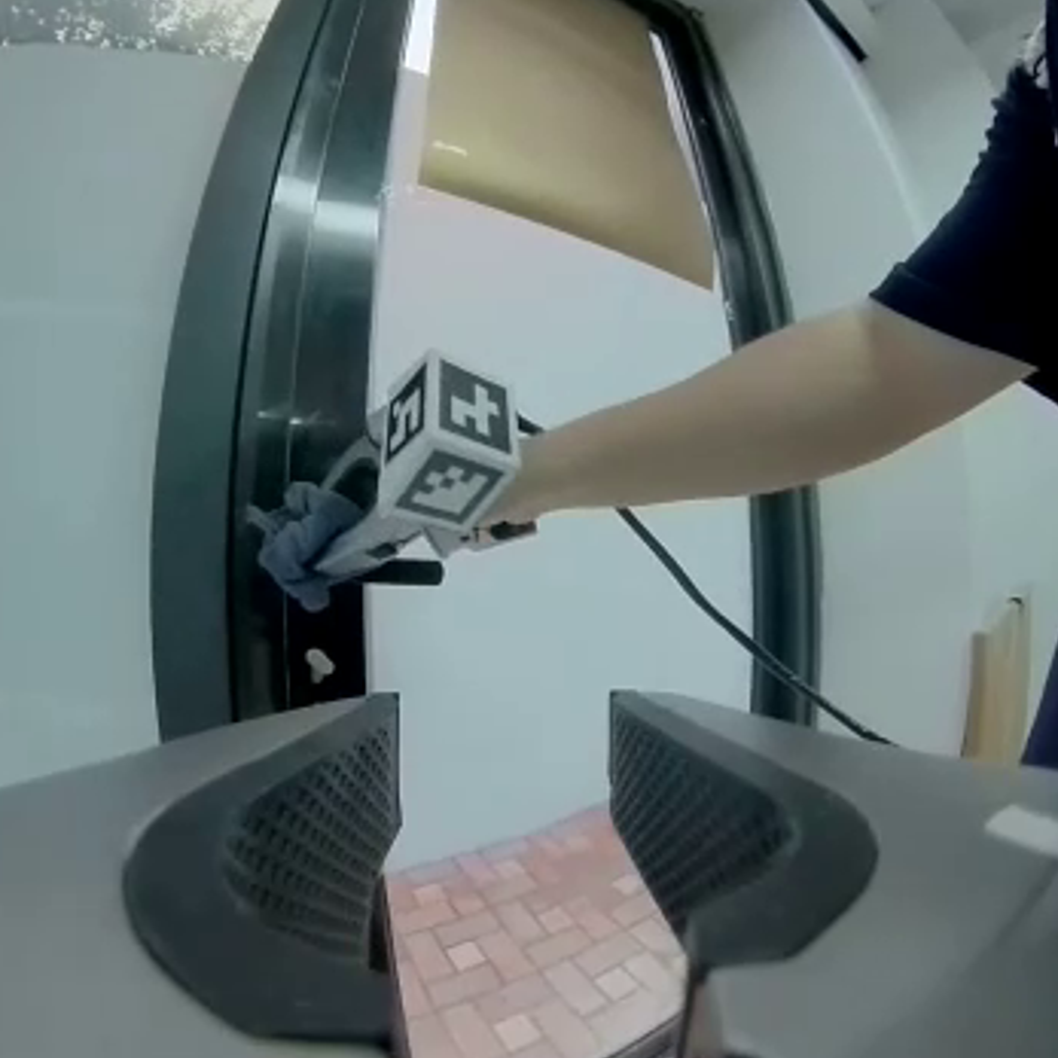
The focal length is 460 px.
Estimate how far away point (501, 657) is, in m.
0.504
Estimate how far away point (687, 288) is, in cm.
70.8
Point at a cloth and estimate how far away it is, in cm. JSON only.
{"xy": [312, 519], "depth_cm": 33.1}
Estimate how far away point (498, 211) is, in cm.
56.6
